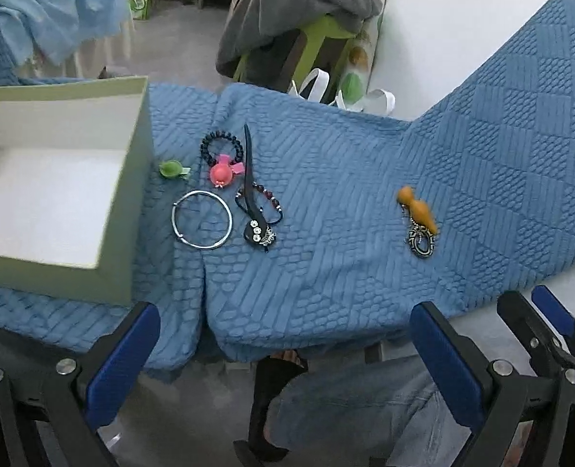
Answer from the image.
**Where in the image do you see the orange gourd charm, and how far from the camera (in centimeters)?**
(417, 209), 39.8 centimeters

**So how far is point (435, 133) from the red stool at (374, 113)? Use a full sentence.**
I'd need a view that shows the red stool, and this one doesn't.

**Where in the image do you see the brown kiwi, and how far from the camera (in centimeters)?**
I'd need a view that shows the brown kiwi, and this one doesn't.

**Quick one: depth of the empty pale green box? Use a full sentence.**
Seen from the camera, the empty pale green box lies at a depth of 16.6 centimeters.

